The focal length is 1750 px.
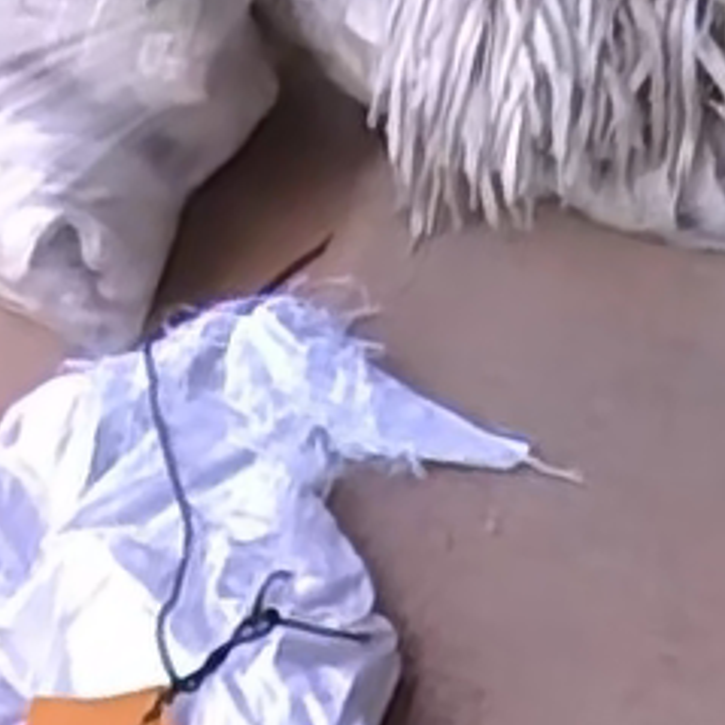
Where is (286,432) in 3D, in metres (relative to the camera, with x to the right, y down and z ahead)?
(-0.047, 0.044, 1.128)

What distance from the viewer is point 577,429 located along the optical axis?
1.148m

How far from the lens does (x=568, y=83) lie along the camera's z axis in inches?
46.30

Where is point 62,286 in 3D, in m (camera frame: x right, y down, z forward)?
(-0.205, -0.052, 1.237)

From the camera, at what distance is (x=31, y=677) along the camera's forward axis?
3.310ft

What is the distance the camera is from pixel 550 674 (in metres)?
0.988

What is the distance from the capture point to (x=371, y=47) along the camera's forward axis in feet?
4.120

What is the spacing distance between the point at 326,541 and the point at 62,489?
18.3 cm

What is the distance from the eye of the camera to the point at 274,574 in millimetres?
990

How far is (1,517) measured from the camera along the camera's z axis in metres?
1.133

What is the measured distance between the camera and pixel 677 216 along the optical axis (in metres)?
1.234

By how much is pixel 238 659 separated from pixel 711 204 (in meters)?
0.499

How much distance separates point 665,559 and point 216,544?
0.267 metres

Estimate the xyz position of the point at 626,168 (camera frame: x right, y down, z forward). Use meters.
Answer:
(0.185, -0.136, 1.217)

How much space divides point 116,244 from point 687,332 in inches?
15.69

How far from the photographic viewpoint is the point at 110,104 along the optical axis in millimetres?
1243

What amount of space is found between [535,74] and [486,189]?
9.7 centimetres
